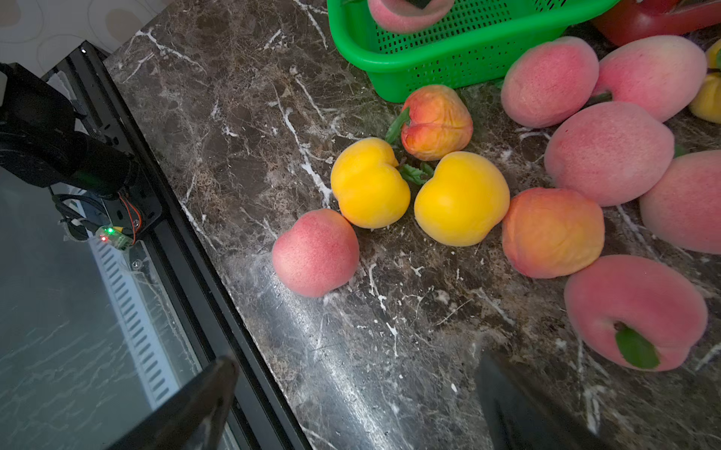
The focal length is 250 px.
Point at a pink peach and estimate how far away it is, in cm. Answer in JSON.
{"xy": [316, 254], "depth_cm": 21.8}
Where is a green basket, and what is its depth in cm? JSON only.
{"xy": [464, 52], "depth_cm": 21.8}
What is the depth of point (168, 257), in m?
0.327
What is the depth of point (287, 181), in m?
0.325
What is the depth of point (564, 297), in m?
0.221
